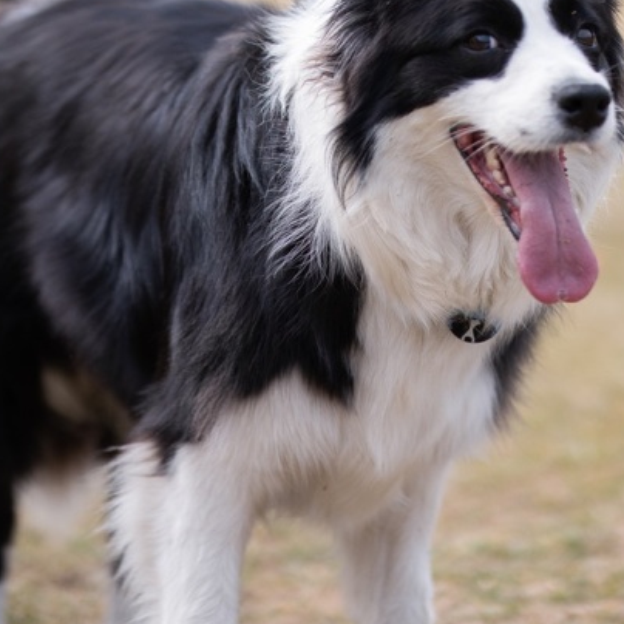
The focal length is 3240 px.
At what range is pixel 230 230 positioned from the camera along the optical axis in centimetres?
686

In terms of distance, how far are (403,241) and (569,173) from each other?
0.38 metres

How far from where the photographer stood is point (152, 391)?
730 cm

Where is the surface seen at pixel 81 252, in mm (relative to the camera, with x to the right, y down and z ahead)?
(-552, -142, 7738)

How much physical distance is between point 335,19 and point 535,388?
6.93 metres

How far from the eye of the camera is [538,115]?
6095mm

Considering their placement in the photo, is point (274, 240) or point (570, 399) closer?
point (274, 240)

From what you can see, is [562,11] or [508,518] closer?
[562,11]

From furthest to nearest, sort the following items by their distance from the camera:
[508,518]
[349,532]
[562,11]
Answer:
[508,518]
[349,532]
[562,11]

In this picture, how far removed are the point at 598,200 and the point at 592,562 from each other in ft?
11.3

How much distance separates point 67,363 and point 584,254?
2.43 metres

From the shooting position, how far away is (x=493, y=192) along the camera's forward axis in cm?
642

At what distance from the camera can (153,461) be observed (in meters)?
7.14

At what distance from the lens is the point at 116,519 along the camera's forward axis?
7.38 metres

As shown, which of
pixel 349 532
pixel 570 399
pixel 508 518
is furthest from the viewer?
pixel 570 399

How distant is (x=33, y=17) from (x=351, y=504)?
2.20 m

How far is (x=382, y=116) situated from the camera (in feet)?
21.0

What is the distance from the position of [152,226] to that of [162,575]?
0.83 metres

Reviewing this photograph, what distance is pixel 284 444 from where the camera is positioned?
6748 mm

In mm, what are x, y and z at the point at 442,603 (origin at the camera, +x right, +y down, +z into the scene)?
(382, 853, 9496)

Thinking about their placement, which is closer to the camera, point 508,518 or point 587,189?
point 587,189

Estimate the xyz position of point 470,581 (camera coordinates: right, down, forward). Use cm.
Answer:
(48, 82, 982)

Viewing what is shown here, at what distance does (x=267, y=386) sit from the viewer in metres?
6.67
